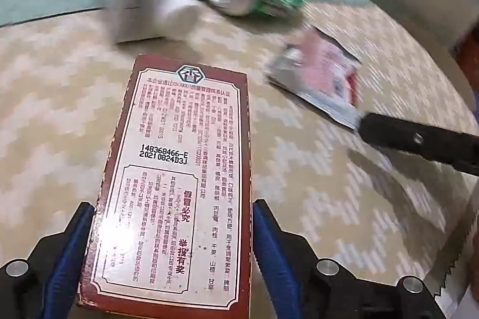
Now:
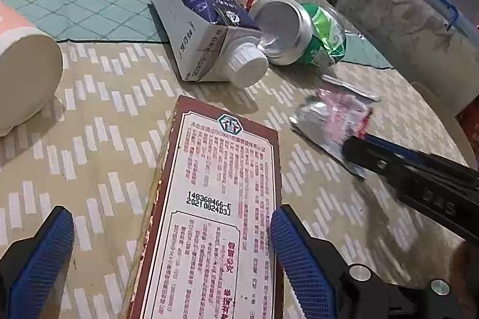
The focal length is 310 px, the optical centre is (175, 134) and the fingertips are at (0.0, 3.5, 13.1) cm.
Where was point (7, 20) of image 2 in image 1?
out of view
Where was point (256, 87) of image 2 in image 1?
[200, 37]
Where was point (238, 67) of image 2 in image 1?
[164, 19]
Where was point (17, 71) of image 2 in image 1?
out of view
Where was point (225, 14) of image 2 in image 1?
out of view
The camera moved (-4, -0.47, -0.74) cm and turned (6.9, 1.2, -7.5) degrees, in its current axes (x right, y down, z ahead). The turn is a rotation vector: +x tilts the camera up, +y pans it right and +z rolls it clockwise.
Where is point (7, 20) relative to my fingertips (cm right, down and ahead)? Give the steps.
Match in image 1: out of view, so can't triangulate
Depth ≈ 12.0 cm
Right of the camera ≈ -7.7 cm
Down from the camera ≈ -5.2 cm
Offset = (right, down, depth) - fingertips = (-7.7, -5.2, 12.0) - (0.0, 3.5, 13.1) = (-7.7, -8.7, -1.1) cm
Between the fingers? no
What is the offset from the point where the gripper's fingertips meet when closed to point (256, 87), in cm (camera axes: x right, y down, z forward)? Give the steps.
Match in image 1: (200, 37)
Lens distortion: small
With the camera's turn undone = (200, 37) rotated by (-6.9, -1.2, 7.5) degrees = (203, 80)
Disparity in x = 203 - 256 = -53 px
Pixels from centre = 203 - 175 = 28 px
Depth = (focal length × move right - pixels from centre × move ahead) / disparity = (310 × (-4) - 28 × (-0.74)) / (-53) = (-1240 - (-20.72)) / (-53) = -1219.28 / (-53) = 23.0 cm
Right of the camera ≈ 6.2 cm
Down from the camera ≈ -3.6 cm
Offset = (right, down, depth) - fingertips = (6.2, -3.6, 23.0) - (0.0, 3.5, 13.1) = (6.2, -7.1, 9.9) cm
Between the fingers? no
